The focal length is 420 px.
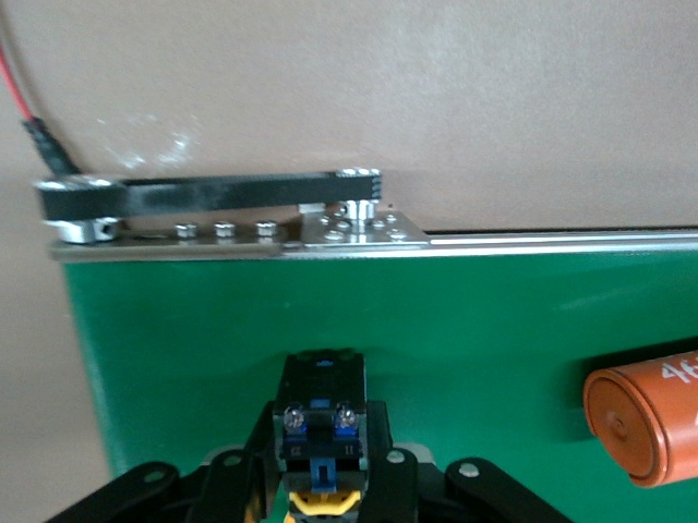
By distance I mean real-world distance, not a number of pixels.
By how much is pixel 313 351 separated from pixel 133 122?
13.5cm

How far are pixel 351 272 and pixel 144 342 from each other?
82 millimetres

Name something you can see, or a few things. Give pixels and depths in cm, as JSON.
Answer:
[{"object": "orange cylinder", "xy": [644, 424], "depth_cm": 15.3}, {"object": "shiny metal rail", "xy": [218, 248], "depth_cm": 15.1}, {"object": "belt", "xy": [436, 327], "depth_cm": 16.7}]

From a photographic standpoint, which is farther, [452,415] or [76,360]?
[76,360]

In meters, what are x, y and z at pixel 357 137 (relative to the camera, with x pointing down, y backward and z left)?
(-0.063, -0.207, -0.002)

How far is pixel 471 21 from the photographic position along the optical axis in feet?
0.643

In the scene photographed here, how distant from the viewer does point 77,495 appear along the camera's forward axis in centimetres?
25.4

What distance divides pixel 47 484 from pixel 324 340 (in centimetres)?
21.6

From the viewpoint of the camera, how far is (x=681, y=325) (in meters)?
0.180

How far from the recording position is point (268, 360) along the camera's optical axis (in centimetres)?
16.4

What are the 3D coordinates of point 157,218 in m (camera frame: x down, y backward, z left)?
(-0.018, -0.154, 0.071)

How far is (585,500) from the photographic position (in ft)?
0.662

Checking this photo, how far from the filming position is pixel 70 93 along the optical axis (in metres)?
0.188

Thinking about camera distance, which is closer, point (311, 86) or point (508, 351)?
point (508, 351)

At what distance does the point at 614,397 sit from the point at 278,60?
203mm

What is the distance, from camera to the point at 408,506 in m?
0.090

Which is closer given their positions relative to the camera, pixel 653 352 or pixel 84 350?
pixel 84 350

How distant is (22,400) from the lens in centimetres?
23.1
